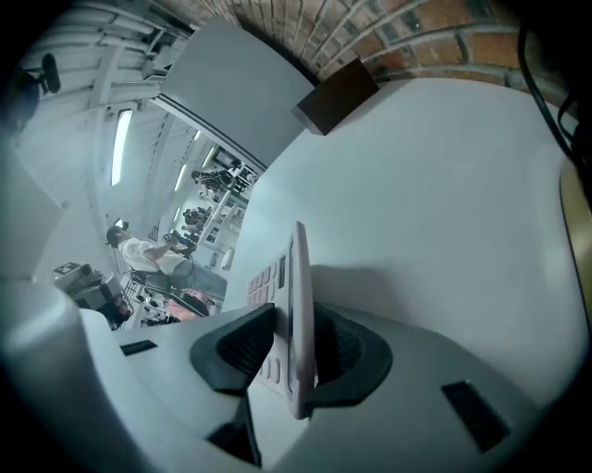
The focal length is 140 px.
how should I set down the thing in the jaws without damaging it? Keep the grip light, lower it slowly and lay it flat with the keys facing up before letting go.
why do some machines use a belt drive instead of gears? Belts run quieter, need no lubrication and can absorb some shock between the shafts.
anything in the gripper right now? Yes, it's holding a pale pink calculator between its black fingertips.
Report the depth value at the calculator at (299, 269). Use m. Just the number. 0.093
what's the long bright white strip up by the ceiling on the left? A tube-style ceiling light
